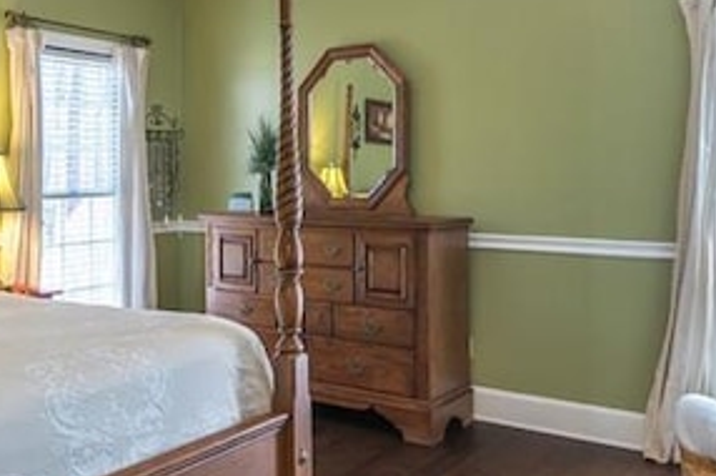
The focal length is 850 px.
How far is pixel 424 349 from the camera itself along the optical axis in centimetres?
414

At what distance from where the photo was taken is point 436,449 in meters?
4.07

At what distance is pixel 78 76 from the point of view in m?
4.80

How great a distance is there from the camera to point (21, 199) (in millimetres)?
4321

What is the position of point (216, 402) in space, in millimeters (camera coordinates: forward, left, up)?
(2520, 426, -490)

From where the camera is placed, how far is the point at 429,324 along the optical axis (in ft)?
13.6

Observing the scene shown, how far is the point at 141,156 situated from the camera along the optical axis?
5.06 meters

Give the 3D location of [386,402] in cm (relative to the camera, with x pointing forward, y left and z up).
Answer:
(423, -13, -81)

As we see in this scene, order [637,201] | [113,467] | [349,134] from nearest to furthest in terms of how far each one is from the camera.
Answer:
[113,467]
[637,201]
[349,134]

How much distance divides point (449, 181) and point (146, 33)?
7.16 ft

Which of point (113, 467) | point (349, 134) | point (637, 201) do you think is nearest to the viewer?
point (113, 467)

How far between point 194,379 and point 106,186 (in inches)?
111

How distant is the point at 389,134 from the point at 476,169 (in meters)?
0.53

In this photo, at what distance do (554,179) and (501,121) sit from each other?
0.40 meters

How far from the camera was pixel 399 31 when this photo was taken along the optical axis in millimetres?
4704

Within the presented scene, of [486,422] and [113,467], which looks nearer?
[113,467]

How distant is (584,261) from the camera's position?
4.24 metres

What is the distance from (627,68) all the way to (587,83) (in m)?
0.19

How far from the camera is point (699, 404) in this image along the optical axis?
11.3ft

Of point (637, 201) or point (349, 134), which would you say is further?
point (349, 134)

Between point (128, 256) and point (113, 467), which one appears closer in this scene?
point (113, 467)

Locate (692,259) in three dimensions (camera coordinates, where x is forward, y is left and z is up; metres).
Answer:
(3.82, -1.43, -0.09)

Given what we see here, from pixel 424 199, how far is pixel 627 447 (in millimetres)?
1591
